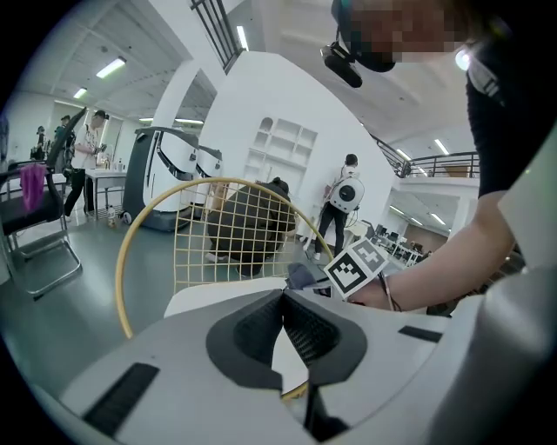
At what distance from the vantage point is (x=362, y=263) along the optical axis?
7.07 inches

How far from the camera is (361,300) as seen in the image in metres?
0.197

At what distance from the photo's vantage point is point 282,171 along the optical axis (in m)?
2.109

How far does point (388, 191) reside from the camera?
7.577 feet

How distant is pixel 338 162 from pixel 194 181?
2412mm

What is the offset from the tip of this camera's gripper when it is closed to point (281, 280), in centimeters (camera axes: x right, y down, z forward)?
(-0.6, 14.7, 34.0)

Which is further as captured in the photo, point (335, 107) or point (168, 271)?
point (335, 107)

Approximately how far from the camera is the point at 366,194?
7.523 feet

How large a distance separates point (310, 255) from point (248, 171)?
5.502 ft

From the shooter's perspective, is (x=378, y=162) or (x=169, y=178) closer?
(x=169, y=178)

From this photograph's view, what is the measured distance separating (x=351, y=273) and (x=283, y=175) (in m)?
2.140

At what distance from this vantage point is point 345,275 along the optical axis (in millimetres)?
195

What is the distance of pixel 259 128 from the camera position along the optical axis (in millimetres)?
1875

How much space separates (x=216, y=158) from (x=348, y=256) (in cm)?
213.5

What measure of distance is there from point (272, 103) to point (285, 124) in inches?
19.14

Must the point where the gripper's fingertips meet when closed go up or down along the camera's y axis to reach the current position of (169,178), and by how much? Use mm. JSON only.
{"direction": "up", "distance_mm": 498}

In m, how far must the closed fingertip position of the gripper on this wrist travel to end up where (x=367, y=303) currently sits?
0.190

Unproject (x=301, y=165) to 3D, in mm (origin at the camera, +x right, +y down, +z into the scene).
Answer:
(333, -957, 2014)

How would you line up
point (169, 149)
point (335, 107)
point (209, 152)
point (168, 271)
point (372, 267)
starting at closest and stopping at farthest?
point (372, 267) → point (168, 271) → point (169, 149) → point (209, 152) → point (335, 107)

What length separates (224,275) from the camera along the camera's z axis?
3.373 feet

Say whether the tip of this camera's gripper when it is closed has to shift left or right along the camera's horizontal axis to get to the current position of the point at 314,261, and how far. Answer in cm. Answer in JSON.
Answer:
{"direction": "right", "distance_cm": 47.3}

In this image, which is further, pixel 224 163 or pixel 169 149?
pixel 224 163

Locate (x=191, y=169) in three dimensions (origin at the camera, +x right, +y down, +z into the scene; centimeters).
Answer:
(-103.2, -64.5, 129.3)

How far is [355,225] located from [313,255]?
86.2 cm

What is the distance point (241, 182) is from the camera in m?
0.398

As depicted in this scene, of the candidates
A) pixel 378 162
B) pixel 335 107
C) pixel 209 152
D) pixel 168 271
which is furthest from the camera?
pixel 378 162

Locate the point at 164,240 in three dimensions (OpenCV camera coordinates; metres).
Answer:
(-1.151, 0.156, 1.045)
